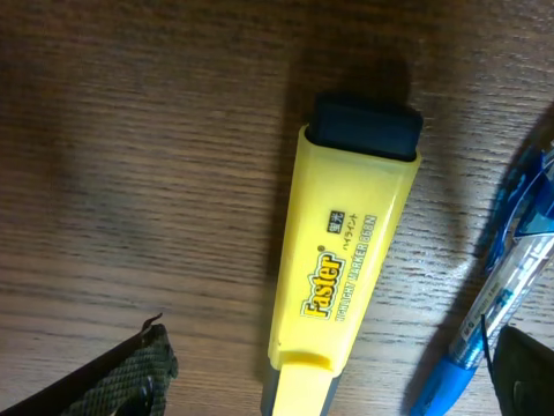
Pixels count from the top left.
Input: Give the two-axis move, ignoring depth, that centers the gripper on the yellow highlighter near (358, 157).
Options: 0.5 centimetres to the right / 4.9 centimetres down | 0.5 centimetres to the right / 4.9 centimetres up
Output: 0.5 centimetres to the right / 4.9 centimetres up
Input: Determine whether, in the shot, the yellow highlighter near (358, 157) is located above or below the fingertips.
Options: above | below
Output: above
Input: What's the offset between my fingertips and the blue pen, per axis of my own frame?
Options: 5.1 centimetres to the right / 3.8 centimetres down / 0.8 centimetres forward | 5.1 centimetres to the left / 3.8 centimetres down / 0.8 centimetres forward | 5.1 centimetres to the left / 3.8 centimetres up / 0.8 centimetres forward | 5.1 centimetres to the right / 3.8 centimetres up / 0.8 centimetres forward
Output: 5.1 centimetres to the right / 3.8 centimetres up / 0.8 centimetres forward
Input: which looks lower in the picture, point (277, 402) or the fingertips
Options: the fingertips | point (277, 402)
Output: point (277, 402)
